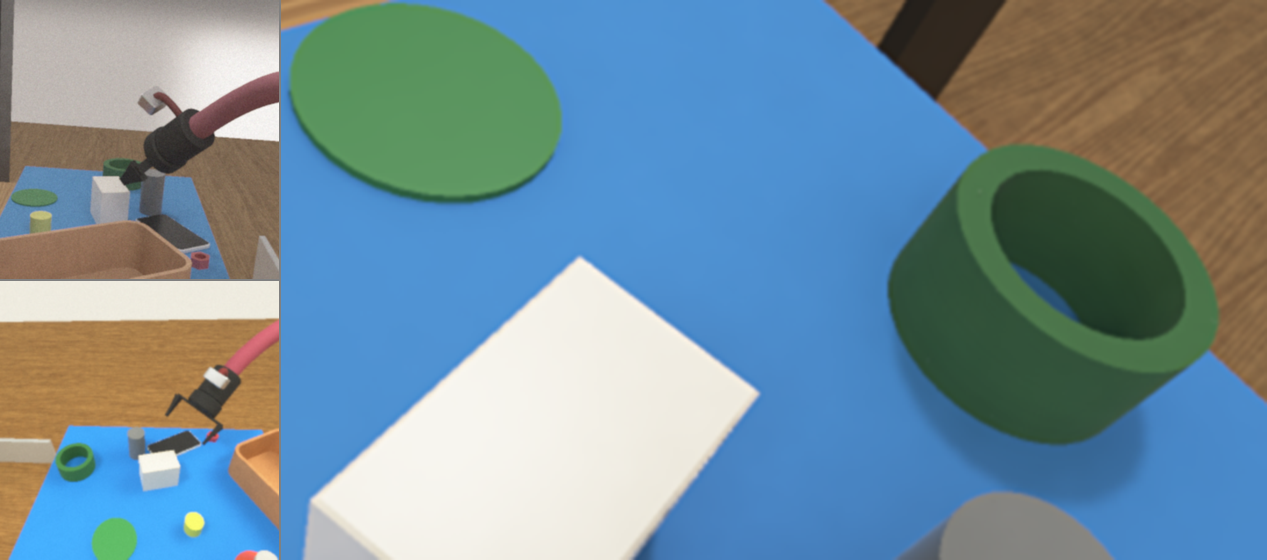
A straight line from the block at 509,508 to the coaster at 424,101 would be 0.211 m long.
The spot at pixel 860,447 sits 0.352 m from the camera.
The camera's distance to the coaster at 424,101 is greater than its distance to the block at 509,508 by 0.165 m.
